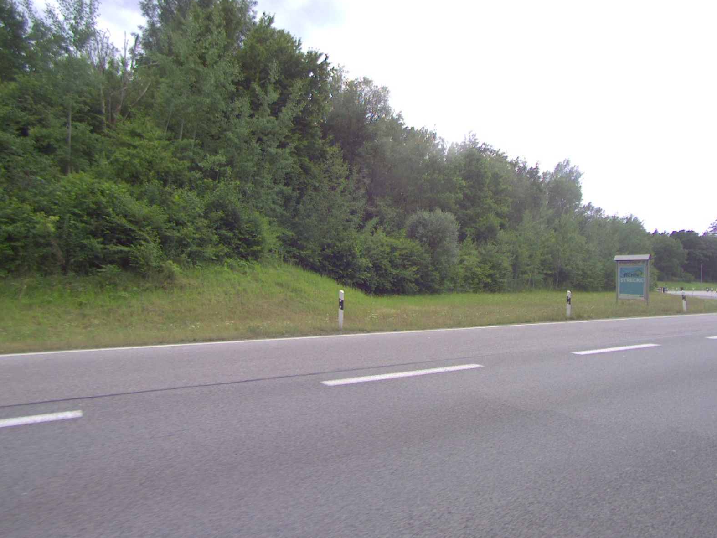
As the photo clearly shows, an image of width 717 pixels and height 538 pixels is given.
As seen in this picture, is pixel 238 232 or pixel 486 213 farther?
pixel 486 213

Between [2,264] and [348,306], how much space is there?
10.7 metres

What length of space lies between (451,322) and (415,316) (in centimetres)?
237

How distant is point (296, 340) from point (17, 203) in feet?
31.5

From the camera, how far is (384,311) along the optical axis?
17.4 m

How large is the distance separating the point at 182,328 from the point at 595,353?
377 inches

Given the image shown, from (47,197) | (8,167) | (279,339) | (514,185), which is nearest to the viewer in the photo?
(279,339)

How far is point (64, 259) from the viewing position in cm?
1293

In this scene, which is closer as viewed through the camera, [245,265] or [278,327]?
[278,327]

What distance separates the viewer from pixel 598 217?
64.2m

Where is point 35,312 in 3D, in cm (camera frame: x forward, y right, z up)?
(1099, -827, -106)

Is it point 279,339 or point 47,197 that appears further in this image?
point 47,197

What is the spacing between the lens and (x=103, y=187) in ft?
46.4

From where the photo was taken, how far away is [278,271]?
18.2 m

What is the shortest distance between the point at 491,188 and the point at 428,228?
845 inches

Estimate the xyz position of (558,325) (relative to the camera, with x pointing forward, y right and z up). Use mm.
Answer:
(13116, 5664, -1552)

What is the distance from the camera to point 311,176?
28793 mm

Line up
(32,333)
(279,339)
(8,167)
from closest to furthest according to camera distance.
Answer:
(279,339) < (32,333) < (8,167)

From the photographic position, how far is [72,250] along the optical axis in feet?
42.5

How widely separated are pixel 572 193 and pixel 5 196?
224 feet

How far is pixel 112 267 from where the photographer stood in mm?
13372

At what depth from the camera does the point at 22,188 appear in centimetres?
1311

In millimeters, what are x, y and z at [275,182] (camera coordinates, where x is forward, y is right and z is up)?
(23087, -4341, 4325)
